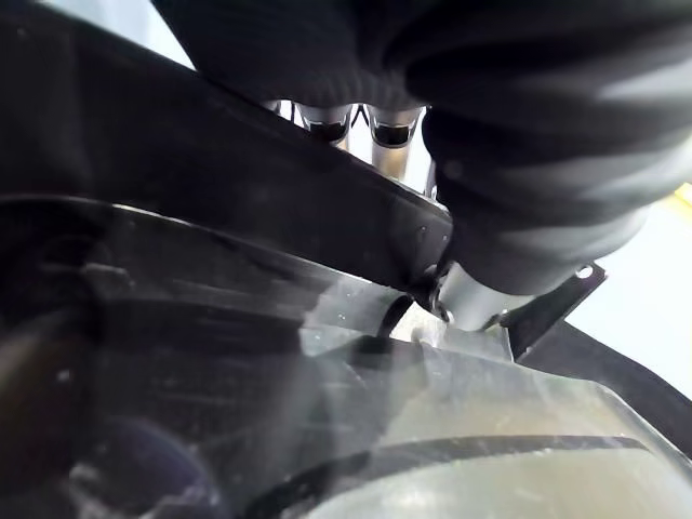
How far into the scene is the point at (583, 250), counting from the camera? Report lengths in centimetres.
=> 6.9 cm
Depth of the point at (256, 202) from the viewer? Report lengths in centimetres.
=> 12.3 cm
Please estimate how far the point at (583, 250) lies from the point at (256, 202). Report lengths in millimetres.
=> 100 mm
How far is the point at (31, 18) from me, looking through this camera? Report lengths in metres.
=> 0.075 m
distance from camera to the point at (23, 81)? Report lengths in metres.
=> 0.083 m
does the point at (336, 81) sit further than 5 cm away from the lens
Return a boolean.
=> true
